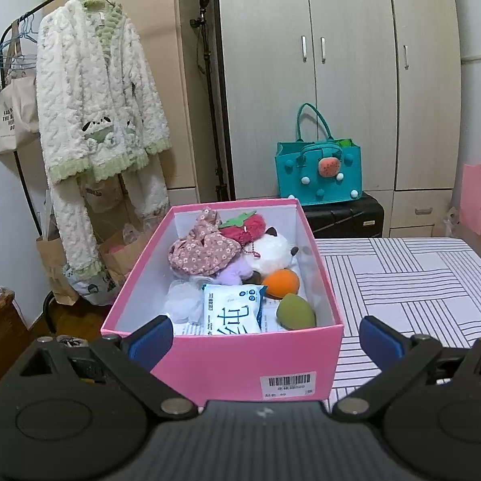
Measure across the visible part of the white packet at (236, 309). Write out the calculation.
Actual span ≈ 6.8 cm
Edge pixels: (203, 309), (260, 310)
Span in the image = √((260 − 203)² + (310 − 309)²) = 57 px
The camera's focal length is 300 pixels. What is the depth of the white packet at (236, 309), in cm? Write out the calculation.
Distance = focal length × actual span / span in the image = 300 × 6.8 / 57 = 35.8 cm
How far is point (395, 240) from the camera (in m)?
0.553
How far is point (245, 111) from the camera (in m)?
1.037
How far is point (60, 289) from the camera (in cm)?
116.9
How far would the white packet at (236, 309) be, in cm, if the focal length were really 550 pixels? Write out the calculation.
Distance = focal length × actual span / span in the image = 550 × 6.8 / 57 = 65.6 cm
